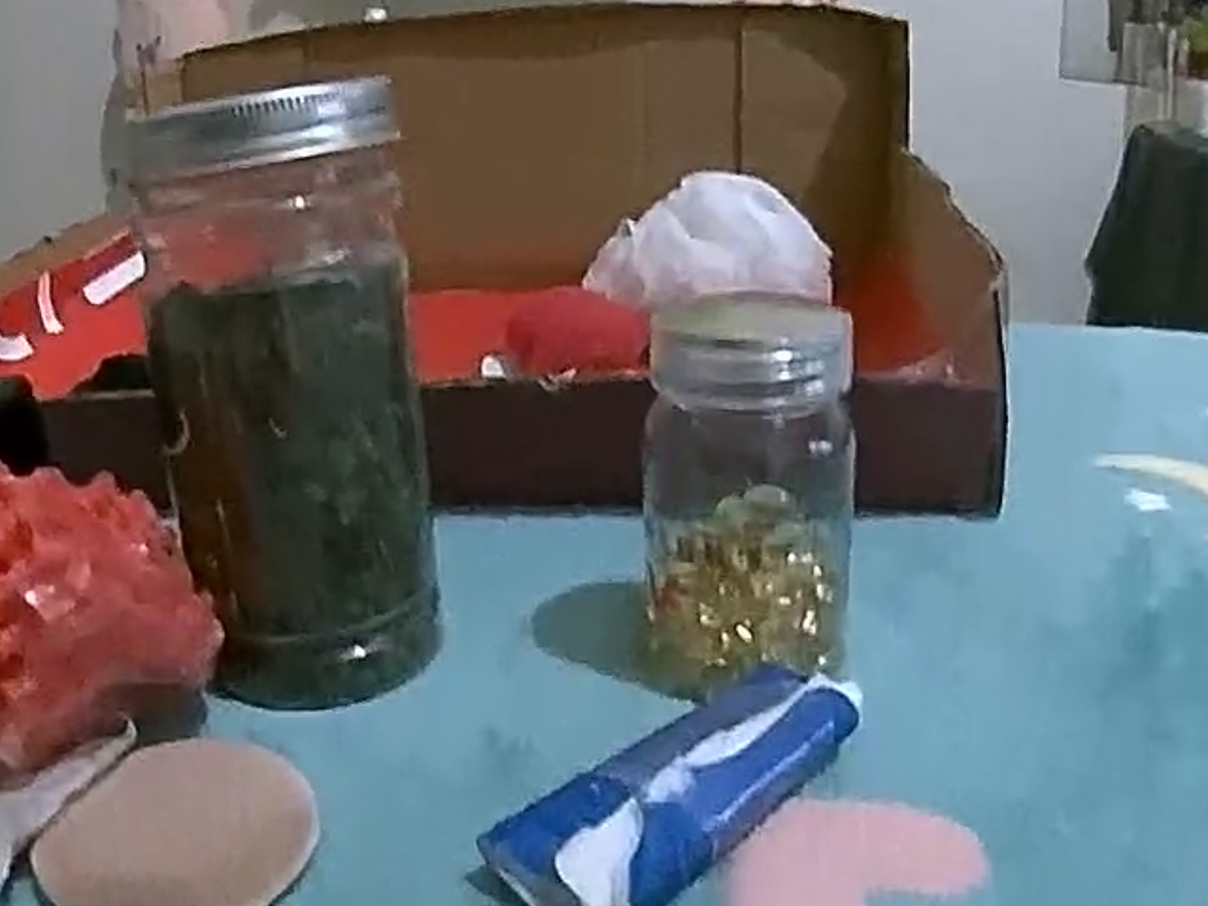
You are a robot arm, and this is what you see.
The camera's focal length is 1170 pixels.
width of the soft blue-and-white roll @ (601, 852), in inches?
Roughly 0.9 inches.
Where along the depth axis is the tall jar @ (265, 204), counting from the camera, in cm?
Roughly 19.1 centimetres.
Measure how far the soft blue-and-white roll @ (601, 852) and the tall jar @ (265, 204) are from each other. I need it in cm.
That's roughly 12.8 centimetres.
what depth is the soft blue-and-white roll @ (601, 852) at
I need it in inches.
Roughly 7.0 inches.
